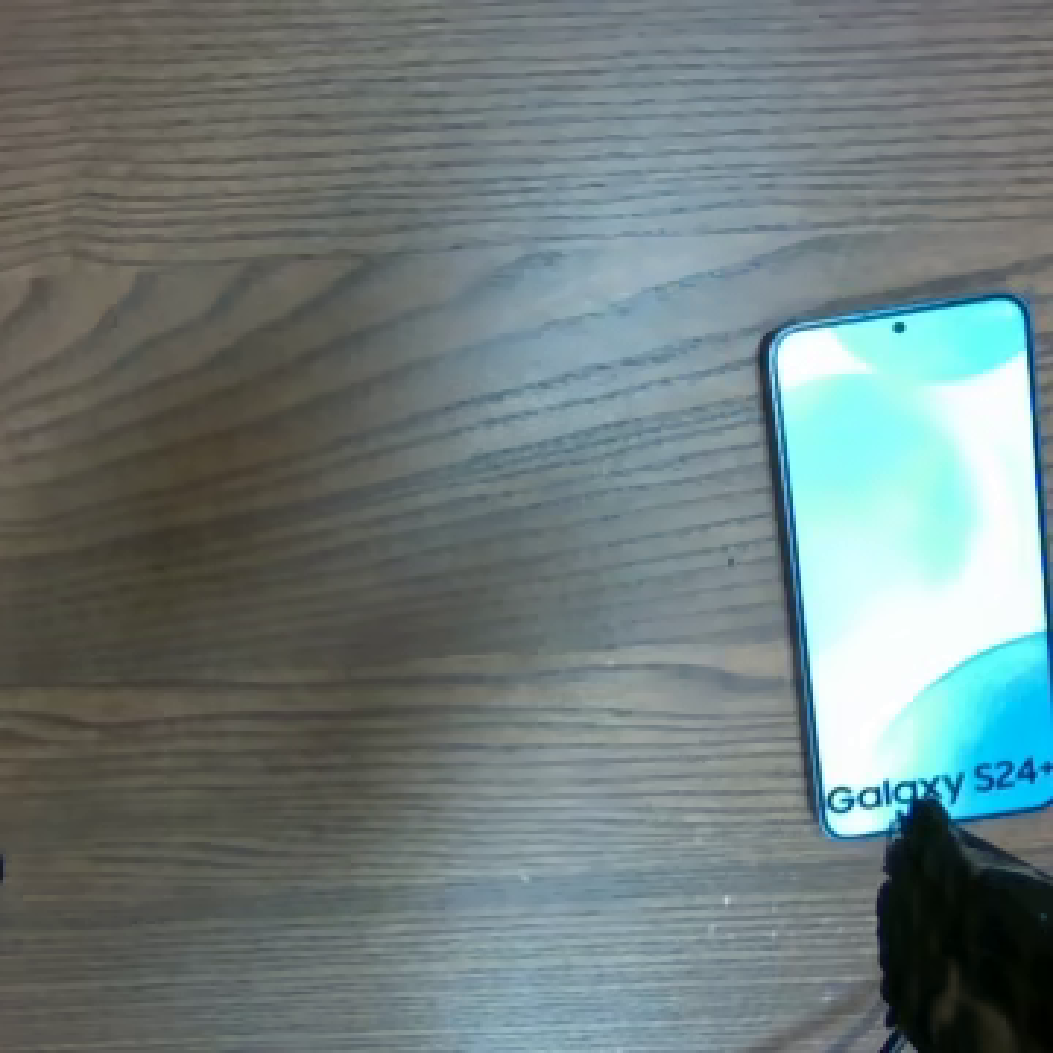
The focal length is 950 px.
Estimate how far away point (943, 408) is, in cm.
27.3
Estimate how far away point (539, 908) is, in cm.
30.1
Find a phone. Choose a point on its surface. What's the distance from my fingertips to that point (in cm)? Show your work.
Where the fingertips would meet: pixel (437, 864), depth ≈ 9.5 cm
Phone: pixel (902, 381), depth ≈ 27.2 cm
Forward = object depth − fingertip depth = 27.2 − 9.5 = 17.7 cm
Right of the fingertips ≈ 13.2 cm
Down from the fingertips ≈ -7.6 cm
Straight-line distance = √(forward² + right² + down²) = √(17.7² + 13.2² + (-7.6)²) = 23.4 cm
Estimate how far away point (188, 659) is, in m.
0.29
